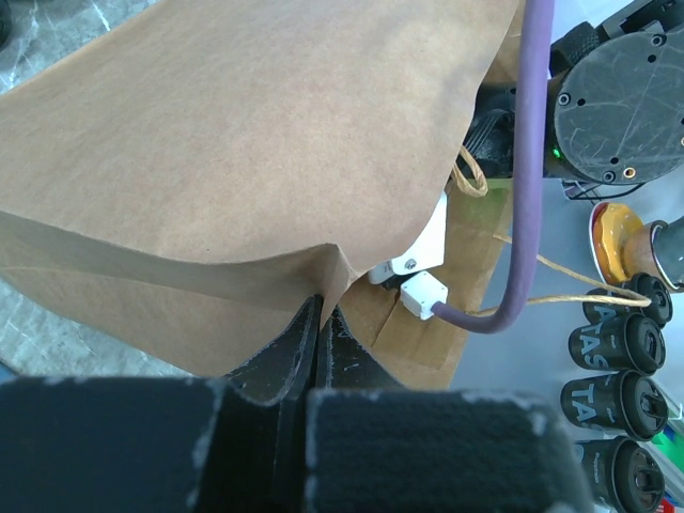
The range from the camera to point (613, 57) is 15.8 centimeters.
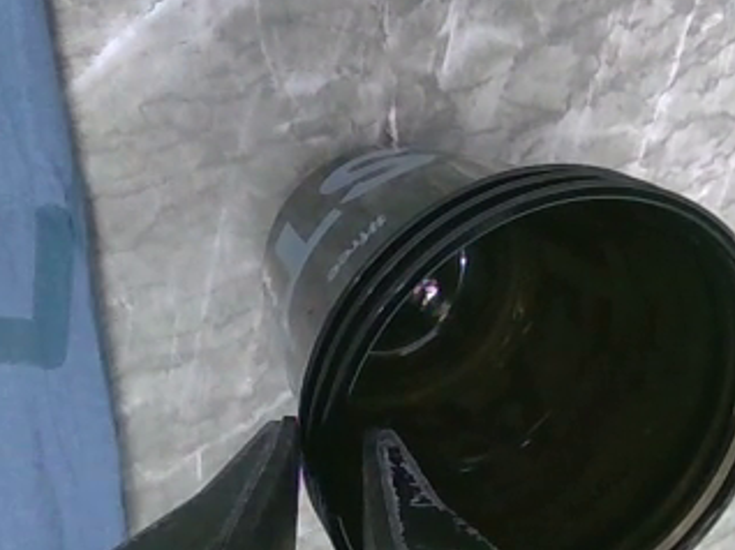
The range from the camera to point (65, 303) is 22.3 centimeters.
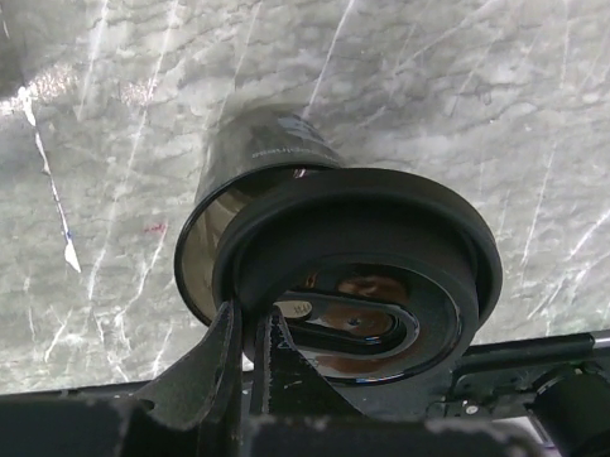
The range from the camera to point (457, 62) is 25.9 centimeters.
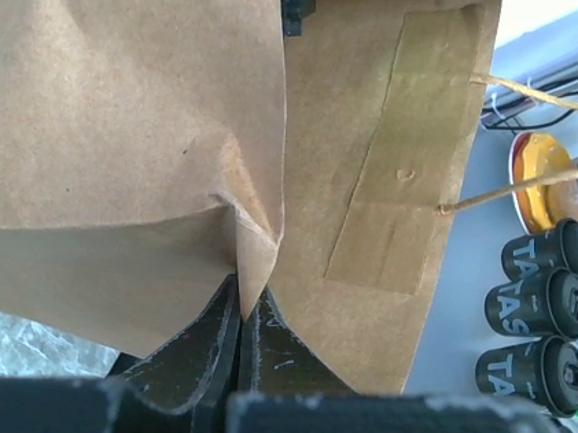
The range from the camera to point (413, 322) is 21.4 centimeters.
